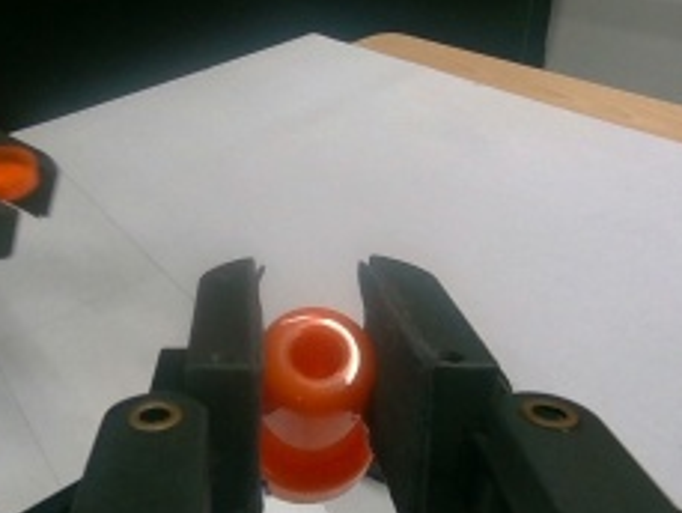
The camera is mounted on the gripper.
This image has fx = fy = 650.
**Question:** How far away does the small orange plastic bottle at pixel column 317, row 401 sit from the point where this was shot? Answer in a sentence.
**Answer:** The small orange plastic bottle at pixel column 317, row 401 lies at roughly 91 mm from the camera.

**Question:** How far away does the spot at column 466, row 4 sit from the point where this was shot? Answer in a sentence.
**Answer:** The spot at column 466, row 4 lies at roughly 1375 mm from the camera.

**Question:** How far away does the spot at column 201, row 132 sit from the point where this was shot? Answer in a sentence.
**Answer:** The spot at column 201, row 132 lies at roughly 460 mm from the camera.

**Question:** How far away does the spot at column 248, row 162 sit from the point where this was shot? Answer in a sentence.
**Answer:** The spot at column 248, row 162 lies at roughly 421 mm from the camera.

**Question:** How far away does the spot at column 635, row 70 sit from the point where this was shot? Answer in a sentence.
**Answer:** The spot at column 635, row 70 lies at roughly 1657 mm from the camera.

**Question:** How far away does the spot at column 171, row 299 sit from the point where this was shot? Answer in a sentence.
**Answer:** The spot at column 171, row 299 lies at roughly 307 mm from the camera.

